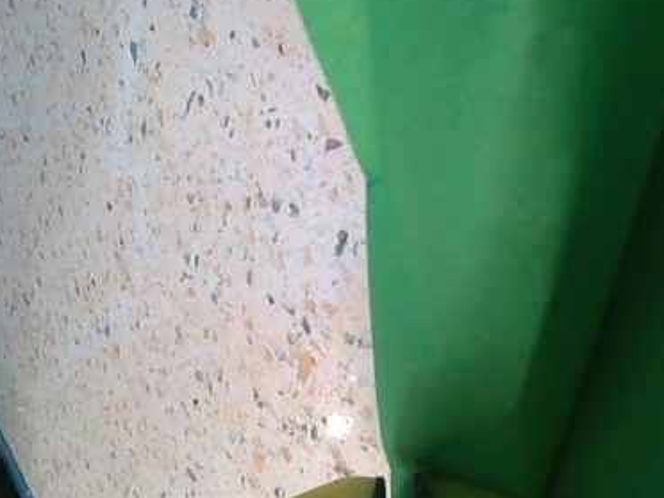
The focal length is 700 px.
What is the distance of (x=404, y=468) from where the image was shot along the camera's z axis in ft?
0.31

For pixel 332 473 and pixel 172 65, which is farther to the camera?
pixel 172 65

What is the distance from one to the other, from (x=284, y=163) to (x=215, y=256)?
0.03 m

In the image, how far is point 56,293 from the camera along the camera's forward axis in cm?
21.4

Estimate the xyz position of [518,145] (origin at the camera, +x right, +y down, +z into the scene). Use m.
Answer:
(0.019, -0.010, 0.069)

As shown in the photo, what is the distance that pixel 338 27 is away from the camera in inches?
3.37

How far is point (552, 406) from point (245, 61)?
7.4 centimetres

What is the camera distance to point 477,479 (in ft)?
0.28

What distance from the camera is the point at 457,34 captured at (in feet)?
0.23

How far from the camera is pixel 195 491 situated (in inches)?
6.29

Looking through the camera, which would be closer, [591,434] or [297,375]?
[591,434]

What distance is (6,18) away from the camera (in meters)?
0.21

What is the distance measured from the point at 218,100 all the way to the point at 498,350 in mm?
72

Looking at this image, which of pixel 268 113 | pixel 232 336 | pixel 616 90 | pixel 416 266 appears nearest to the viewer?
pixel 616 90

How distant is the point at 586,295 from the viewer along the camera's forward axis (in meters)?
0.07

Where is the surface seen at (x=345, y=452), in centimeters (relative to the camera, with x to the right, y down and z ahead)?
(0.2, 3.3, 11.2)

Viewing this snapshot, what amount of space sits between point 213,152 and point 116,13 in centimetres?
4.6

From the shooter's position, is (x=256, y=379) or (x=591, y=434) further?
(x=256, y=379)

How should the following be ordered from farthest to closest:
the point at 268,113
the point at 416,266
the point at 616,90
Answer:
the point at 268,113 > the point at 416,266 > the point at 616,90

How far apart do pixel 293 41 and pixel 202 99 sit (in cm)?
3.0

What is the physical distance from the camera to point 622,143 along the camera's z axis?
0.211 ft

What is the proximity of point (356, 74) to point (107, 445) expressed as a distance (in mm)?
152

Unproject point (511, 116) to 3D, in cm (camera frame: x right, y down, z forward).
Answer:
(1.8, -1.3, 6.9)
